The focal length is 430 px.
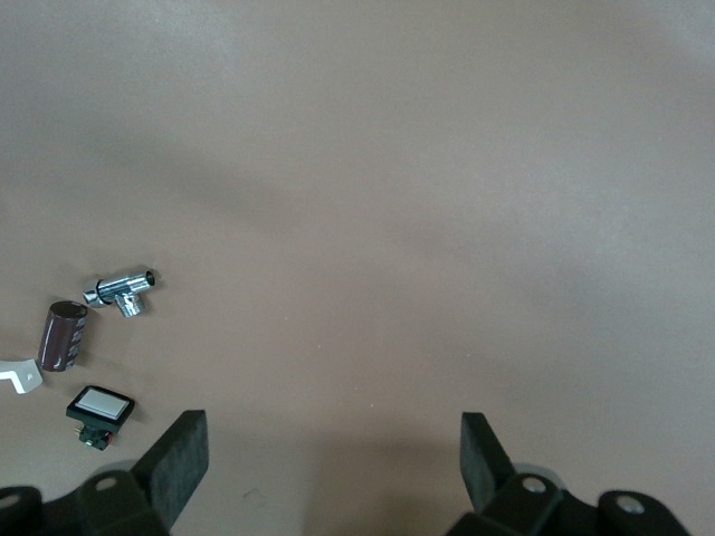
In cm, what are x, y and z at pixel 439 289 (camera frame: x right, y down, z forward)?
(7.4, 1.6, 40.8)

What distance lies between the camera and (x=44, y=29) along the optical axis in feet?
1.108

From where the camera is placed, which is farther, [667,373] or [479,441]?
[667,373]

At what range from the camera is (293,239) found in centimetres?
39.1

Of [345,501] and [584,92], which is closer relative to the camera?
[584,92]

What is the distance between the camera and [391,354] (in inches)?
16.83

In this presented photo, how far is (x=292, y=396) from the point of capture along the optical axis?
1.445 feet

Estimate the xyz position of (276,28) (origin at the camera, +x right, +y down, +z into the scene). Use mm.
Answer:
(-67, -193, 340)

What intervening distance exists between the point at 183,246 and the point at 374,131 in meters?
0.199

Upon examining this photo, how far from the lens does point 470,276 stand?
1.326 ft

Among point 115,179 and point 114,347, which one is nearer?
point 115,179

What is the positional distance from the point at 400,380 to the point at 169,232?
0.857 feet

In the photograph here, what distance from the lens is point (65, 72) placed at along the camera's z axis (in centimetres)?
34.7

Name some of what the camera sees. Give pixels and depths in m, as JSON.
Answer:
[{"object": "shiny metal fitting", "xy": [124, 292], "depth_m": 0.384}, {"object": "dark brown cylinder", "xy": [65, 336], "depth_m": 0.392}]

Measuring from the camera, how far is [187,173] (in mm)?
372

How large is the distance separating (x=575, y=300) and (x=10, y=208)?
1.717 feet

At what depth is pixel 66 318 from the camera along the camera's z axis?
1.263 ft

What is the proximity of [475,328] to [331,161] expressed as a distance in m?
0.209
